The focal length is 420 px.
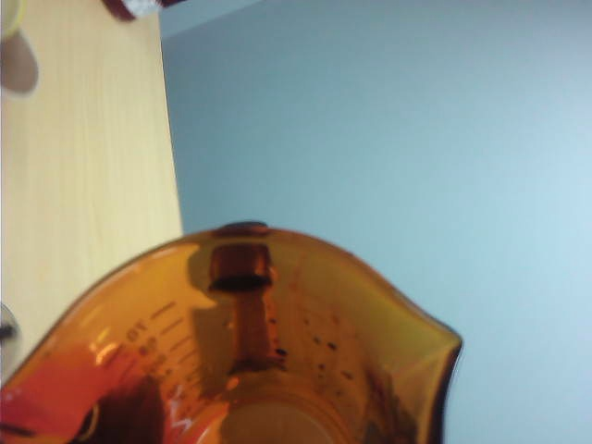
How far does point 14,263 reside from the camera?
0.382 meters

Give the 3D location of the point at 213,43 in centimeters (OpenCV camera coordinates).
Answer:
(-45.0, -90.4, 216.0)

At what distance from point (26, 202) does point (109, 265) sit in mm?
122

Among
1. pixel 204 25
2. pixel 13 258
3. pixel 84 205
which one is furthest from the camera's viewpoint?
pixel 204 25

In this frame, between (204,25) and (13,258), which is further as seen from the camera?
(204,25)

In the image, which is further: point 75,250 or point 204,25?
point 204,25

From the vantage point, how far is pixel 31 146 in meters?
0.441

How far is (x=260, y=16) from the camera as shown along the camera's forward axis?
2.077m

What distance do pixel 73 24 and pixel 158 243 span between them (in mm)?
320

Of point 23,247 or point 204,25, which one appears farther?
point 204,25

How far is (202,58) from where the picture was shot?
2.152 m

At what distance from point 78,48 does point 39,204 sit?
0.258m

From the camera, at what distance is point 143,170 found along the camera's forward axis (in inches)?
25.29

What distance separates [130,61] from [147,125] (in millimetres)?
110

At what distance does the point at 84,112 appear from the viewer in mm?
543

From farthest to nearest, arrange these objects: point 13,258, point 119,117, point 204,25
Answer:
point 204,25 > point 119,117 > point 13,258

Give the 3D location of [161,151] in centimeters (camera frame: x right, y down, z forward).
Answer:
(-23.7, -11.8, 71.4)

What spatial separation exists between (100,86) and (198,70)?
5.416 feet

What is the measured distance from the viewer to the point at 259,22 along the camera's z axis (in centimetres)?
205.7

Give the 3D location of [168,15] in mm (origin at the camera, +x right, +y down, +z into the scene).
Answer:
(-734, -1139, 2344)

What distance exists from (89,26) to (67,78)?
0.128m

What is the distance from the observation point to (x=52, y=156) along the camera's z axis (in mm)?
465

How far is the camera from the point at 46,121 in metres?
0.472
